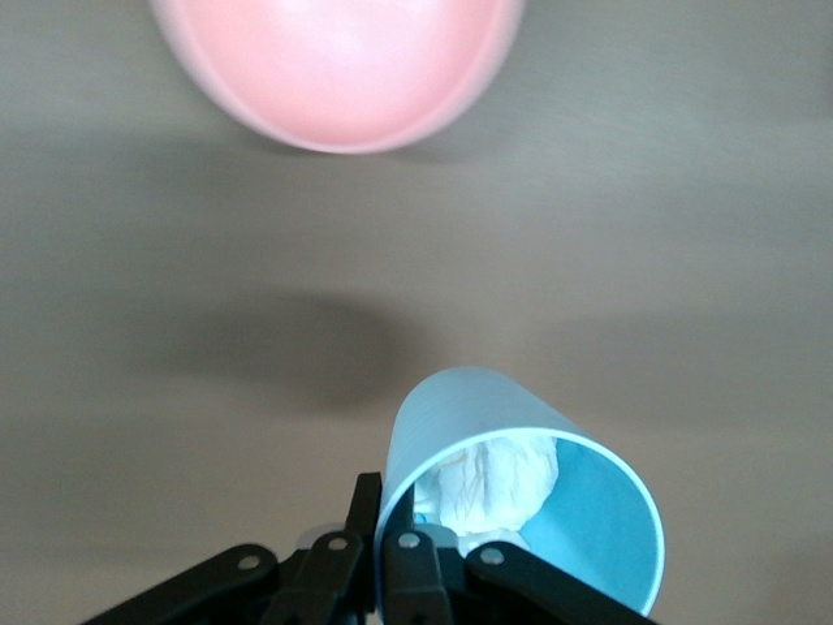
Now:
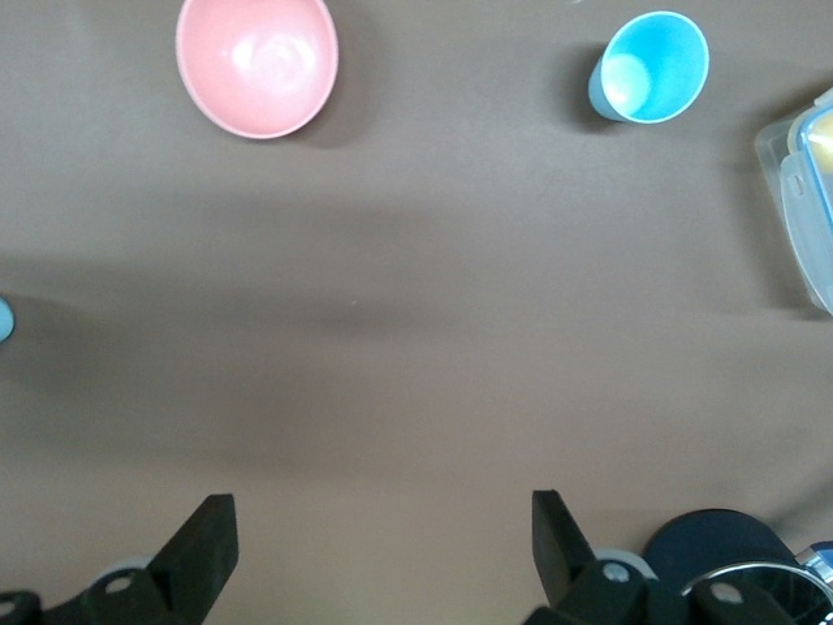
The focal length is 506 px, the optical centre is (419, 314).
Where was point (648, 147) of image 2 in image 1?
out of view
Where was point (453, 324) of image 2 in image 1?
[633, 445]
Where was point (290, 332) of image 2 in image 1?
[365, 469]
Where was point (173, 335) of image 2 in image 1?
[159, 481]
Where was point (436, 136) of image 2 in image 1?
[642, 141]
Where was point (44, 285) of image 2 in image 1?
out of view
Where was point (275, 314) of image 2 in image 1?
[338, 442]
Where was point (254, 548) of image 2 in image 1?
out of view
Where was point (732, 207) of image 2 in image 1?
out of view
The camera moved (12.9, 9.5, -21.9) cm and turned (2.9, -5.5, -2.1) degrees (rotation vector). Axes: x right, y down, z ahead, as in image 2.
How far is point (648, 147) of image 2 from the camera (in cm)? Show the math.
Same point in image 1: out of view, so can't triangulate
Depth by eye ~ 46.4 cm
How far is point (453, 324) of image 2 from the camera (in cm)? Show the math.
Same point in image 1: (633, 445)
Lens distortion: small
With the camera's turn undone = (633, 445) rotated by (-2.9, 5.5, 2.1) degrees = (691, 489)
Disparity in x = 691 - 453 = 238 px
Pixels from centre = 691 - 419 = 272 px
Depth = (focal length * move right - pixels from centre * move ahead) / disparity = (506 * 12.9 - 272 * (-21.9)) / 238 = (6527.4 - (-5956.8)) / 238 = 12484.2 / 238 = 52.5 cm
